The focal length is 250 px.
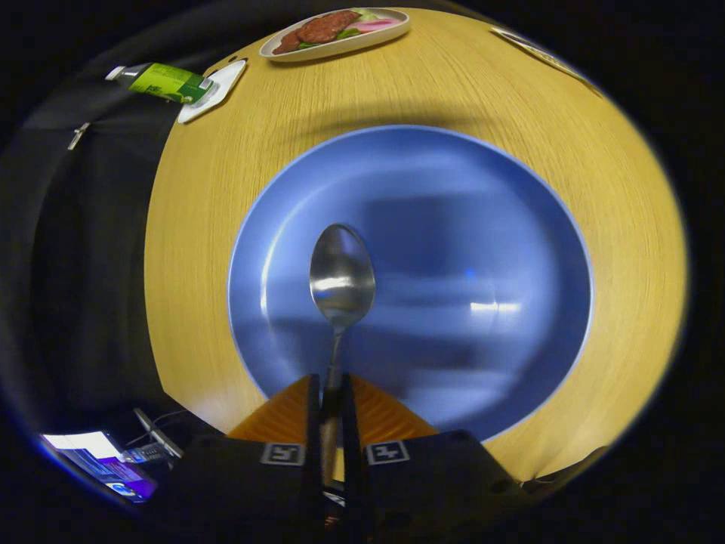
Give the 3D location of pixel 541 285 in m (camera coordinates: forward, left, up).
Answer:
(0.105, -0.096, -0.007)

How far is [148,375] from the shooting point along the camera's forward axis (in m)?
0.546

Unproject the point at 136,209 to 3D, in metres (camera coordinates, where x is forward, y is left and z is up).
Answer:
(0.491, 0.672, 0.234)

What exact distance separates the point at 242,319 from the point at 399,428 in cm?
12.5

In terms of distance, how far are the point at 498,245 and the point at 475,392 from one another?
0.308ft

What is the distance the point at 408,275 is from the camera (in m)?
0.139

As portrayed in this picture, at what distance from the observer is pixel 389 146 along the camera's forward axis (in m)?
0.119

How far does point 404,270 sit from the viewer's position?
5.49 inches

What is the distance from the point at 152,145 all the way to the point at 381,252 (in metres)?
0.837

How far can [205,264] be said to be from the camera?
214 mm

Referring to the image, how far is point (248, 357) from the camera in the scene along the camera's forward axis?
0.144 m

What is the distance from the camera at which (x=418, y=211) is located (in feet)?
0.435

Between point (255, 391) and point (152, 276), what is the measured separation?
0.826 feet

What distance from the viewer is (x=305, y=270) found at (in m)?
0.155

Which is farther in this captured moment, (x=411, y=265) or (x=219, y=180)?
(x=219, y=180)

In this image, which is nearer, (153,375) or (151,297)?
(151,297)

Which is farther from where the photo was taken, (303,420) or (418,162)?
(418,162)
